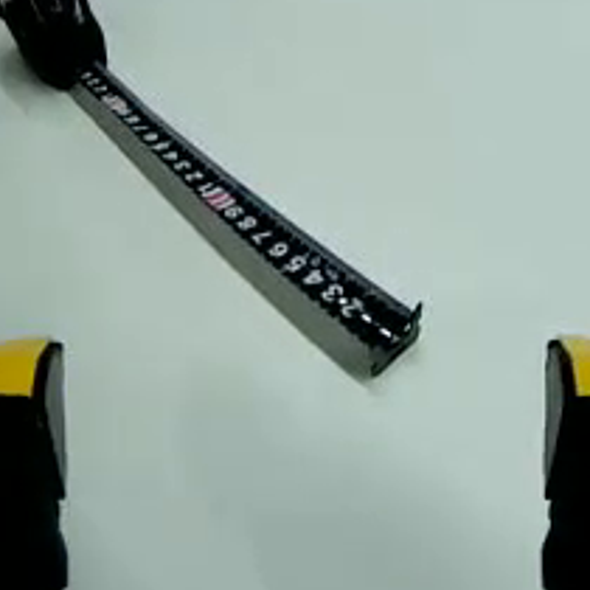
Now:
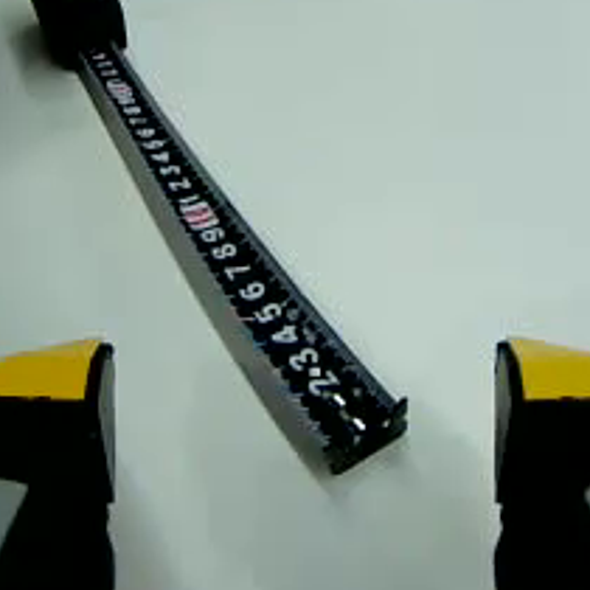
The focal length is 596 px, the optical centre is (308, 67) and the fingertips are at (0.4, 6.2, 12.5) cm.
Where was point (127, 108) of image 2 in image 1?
[127, 117]
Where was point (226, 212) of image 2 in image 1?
[240, 192]
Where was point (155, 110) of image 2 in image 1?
[153, 117]
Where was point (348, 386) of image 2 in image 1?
[372, 306]
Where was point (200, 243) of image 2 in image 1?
[226, 219]
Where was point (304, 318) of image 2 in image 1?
[326, 263]
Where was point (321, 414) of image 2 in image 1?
[357, 329]
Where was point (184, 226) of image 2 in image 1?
[209, 208]
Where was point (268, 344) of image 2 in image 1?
[302, 285]
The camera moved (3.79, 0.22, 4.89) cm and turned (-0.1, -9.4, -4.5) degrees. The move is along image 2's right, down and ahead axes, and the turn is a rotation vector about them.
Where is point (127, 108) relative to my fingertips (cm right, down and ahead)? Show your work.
Match in image 1: (127, 117)
Lens distortion: small
Corrected for the turn = (127, 117) rotated by (0.1, 9.4, 4.5) degrees = (226, 104)
Parallax in x = 226 − 127 = 99 px
Pixels from centre = 226 − 308 = -82 px
Depth = (focal length × move right − pixels from centre × move ahead) / parallax = (596 × 3.79 − (-82) × 4.89) / 99 = (2258.84 − (-400.98)) / 99 = 2659.82 / 99 = 26.9 cm
Right of the camera ≈ -8.4 cm
Down from the camera ≈ 1.9 cm
Offset = (right, down, depth) − fingertips = (-8.4, 1.9, 26.9) − (0.4, 6.2, 12.5) = (-8.8, -4.3, 14.4) cm
Between the fingers? no
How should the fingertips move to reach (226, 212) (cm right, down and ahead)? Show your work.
Match in image 1: (240, 192)
Lens distortion: small
Corrected for the turn = (240, 192) rotated by (0.1, 9.4, 4.5) degrees = (329, 188)
Parallax in x = 329 − 226 = 103 px
Pixels from centre = 329 − 308 = 21 px
Depth = (focal length × move right − pixels from centre × move ahead) / parallax = (596 × 3.79 − 21 × 4.89) / 103 = (2258.84 − 102.69) / 103 = 2156.15 / 103 = 20.9 cm
Right of the camera = (x − centre x) × depth / focal length = (226 − 308) × 20.9 / 596 = -2.9 cm
Down from the camera = (y − centre y) × depth / focal length = (212 − 67) × 20.9 / 596 = 5.1 cm
Offset = (right, down, depth) − fingertips = (-2.9, 5.1, 20.9) − (0.4, 6.2, 12.5) = (-3.3, -1.1, 8.4) cm
Between the fingers? no
